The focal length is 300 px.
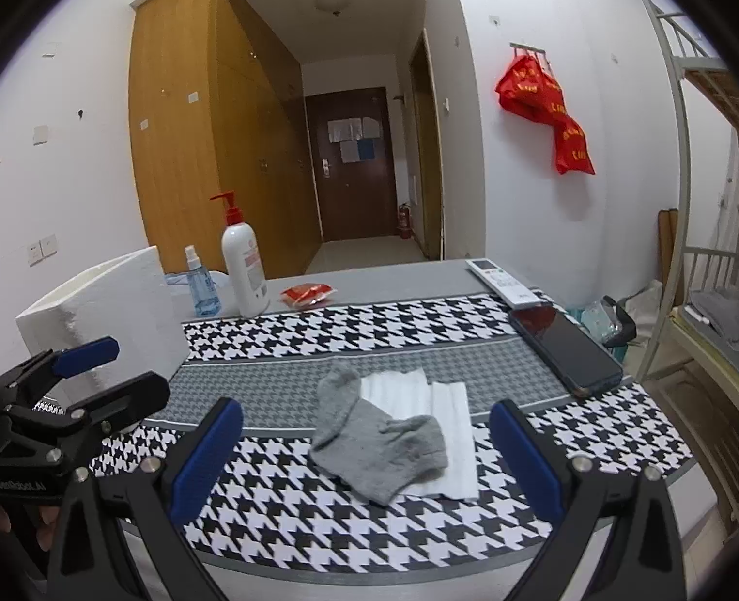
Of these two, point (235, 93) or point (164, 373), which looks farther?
point (235, 93)

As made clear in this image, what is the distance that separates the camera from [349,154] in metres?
3.494

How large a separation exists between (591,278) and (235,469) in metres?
1.825

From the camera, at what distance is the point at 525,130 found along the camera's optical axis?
1.063 m

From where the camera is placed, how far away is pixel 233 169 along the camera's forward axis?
1433mm

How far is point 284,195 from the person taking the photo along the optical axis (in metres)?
2.392

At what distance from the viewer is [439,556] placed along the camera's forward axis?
0.125 metres

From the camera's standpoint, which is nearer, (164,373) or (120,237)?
(164,373)

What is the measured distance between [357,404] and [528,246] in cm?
136.4

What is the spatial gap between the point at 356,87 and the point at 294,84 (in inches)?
32.50

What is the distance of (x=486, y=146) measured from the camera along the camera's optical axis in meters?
1.115

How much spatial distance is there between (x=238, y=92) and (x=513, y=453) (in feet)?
6.823

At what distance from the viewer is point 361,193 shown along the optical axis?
3.710 meters

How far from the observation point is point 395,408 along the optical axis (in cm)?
24.6

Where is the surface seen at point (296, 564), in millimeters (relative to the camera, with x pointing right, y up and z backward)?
(-45, -162, -125)

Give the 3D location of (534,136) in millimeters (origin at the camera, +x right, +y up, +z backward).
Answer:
(764, 769, -1071)

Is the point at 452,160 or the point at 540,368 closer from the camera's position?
the point at 540,368

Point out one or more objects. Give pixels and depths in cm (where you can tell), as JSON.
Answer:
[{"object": "remote", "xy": [504, 280], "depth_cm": 42.9}, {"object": "white pump bottle", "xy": [243, 271], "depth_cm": 41.5}, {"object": "red packet", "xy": [309, 292], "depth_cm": 44.7}, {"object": "crumpled grey sock", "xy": [375, 445], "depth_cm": 20.4}, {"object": "folded white cloth", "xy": [441, 412]}, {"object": "small blue spray bottle", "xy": [200, 286], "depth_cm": 45.6}]
